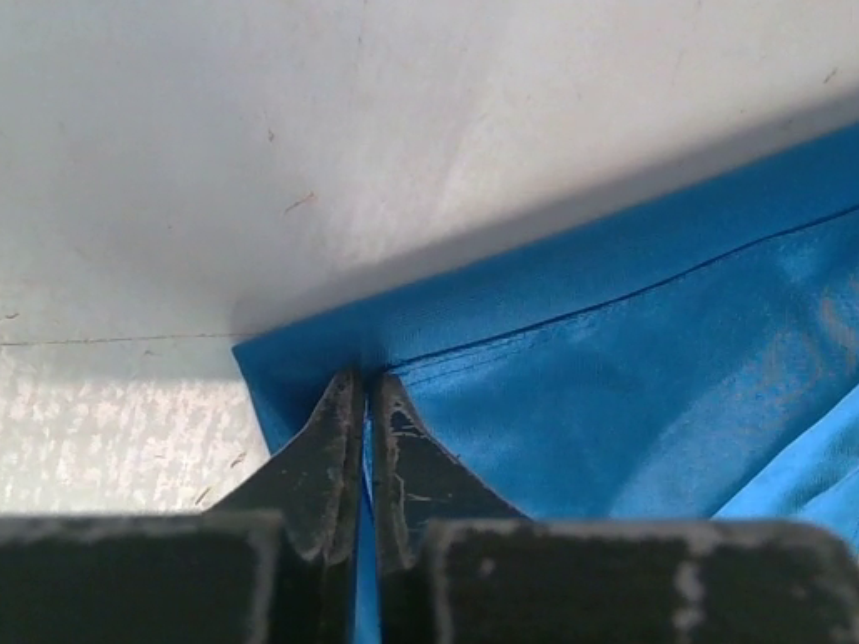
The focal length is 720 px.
> How much more must the gripper move forward for its fingers to be level with the bright blue soft cloth napkin at (703, 351) (m)? Not visible? Then just say "NOT_FOUND".
about 0.028 m
